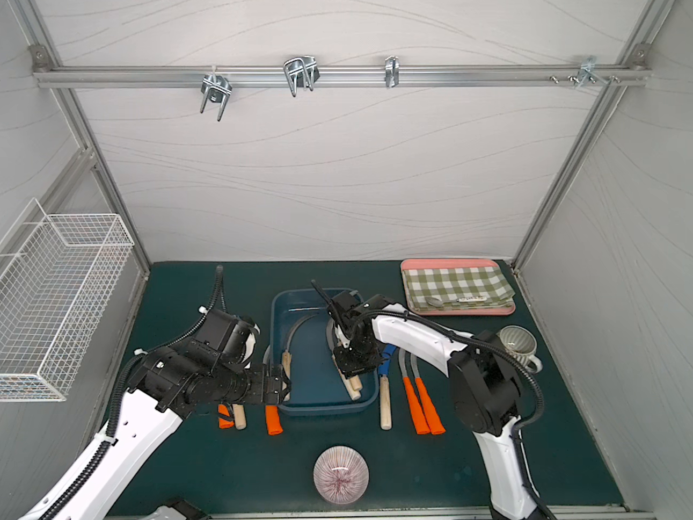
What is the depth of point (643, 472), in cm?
81.3
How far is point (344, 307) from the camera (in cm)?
80.4
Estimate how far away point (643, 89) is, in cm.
81.0
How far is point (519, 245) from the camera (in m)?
1.223
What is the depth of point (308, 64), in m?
0.770
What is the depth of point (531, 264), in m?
1.224
